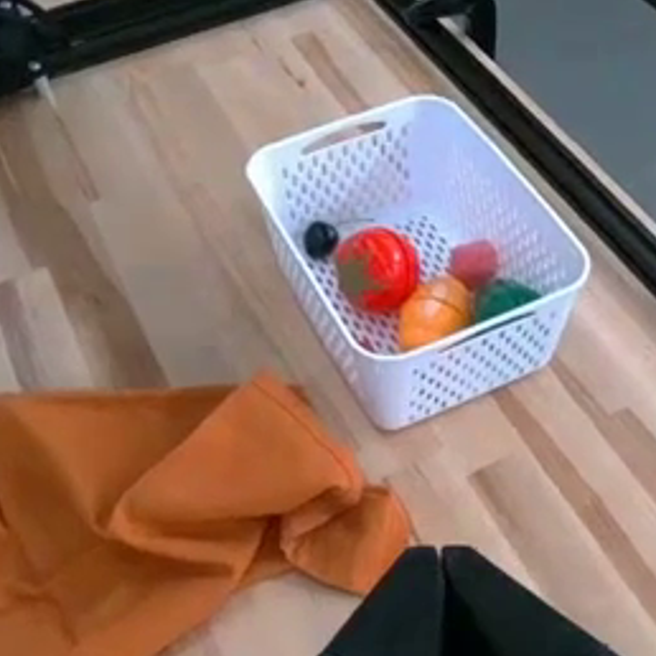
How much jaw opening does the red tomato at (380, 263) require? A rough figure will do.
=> 5cm
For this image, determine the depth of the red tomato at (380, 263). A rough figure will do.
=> 52cm
